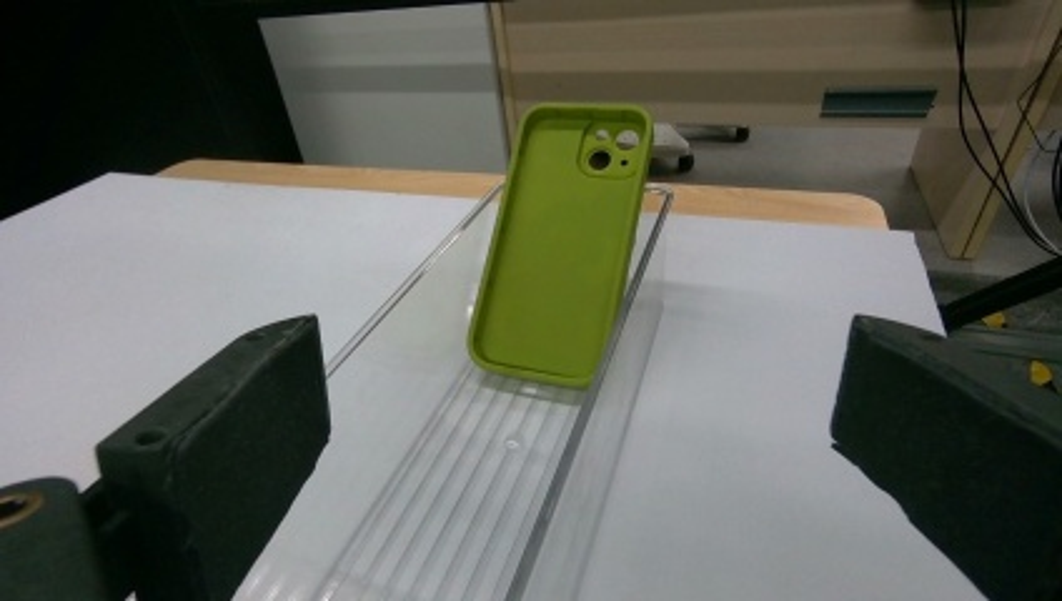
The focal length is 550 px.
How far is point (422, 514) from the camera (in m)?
0.23
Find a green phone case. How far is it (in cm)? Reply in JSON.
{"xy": [562, 241], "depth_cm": 29.3}
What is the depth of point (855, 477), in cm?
22.0
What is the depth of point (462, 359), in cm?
29.7
